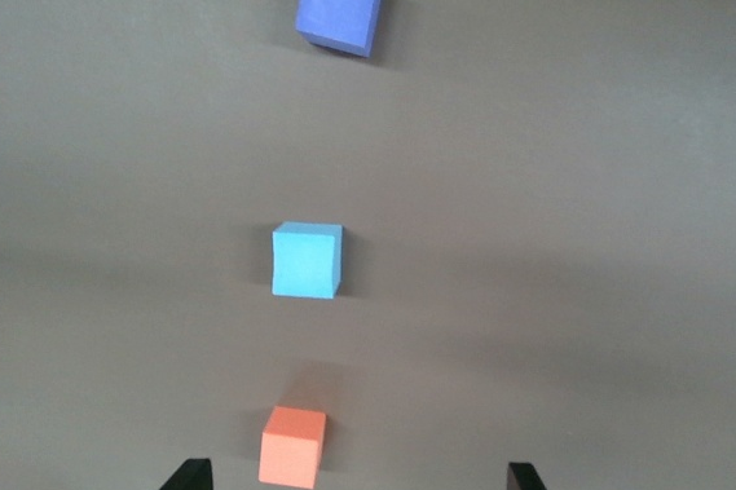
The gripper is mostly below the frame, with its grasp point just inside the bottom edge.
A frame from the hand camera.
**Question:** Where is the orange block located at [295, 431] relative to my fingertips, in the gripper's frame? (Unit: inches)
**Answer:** left: 3.9 in, then down: 5.5 in, then forward: 14.8 in

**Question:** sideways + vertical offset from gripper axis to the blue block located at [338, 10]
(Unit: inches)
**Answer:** left: 1.4 in, then up: 10.3 in

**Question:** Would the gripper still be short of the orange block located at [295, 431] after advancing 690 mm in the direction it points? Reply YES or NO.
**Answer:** NO

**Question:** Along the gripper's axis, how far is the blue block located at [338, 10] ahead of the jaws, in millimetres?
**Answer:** about 280 mm

